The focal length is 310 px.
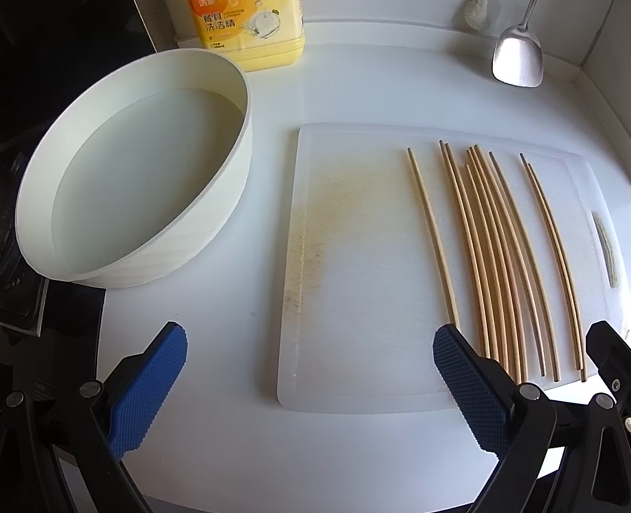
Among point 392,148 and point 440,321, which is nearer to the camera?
point 440,321

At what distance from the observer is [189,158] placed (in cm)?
28.4

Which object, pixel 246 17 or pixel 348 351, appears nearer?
pixel 348 351

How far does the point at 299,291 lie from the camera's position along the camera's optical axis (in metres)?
0.243

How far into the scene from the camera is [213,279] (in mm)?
261

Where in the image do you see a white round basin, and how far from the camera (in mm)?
(135, 185), 275 mm

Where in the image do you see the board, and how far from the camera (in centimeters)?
(361, 255), 25.2 centimeters

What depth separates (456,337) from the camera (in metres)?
0.096

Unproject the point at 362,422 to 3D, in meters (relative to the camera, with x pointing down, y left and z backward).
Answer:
(0.126, -0.036, -0.209)

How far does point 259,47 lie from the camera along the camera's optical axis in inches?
12.85

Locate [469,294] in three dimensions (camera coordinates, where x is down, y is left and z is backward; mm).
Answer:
(33, -129, -234)

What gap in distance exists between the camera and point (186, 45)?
37.4 cm

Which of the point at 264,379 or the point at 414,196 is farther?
the point at 414,196

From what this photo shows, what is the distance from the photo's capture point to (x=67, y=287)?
0.263 meters

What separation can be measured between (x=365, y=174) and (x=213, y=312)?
0.186m

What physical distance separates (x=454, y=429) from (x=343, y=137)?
0.290 meters

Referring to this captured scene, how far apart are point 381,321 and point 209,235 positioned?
0.156m

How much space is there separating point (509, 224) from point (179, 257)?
0.966ft

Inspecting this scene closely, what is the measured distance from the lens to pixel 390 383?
8.43 inches
